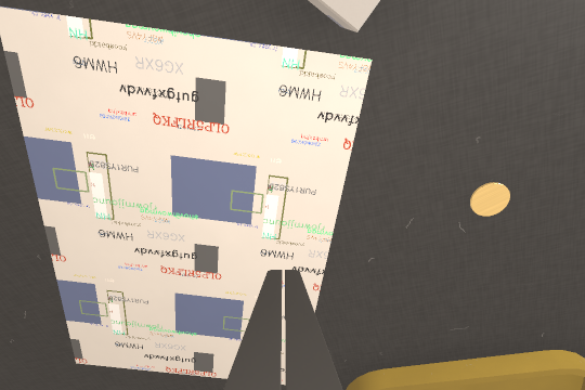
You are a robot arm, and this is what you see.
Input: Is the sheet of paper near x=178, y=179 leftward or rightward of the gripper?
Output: left
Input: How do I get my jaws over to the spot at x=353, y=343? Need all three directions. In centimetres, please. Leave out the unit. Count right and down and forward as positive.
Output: (6.0, 17.6, 11.3)
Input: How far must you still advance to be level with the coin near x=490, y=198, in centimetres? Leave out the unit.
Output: 10.9
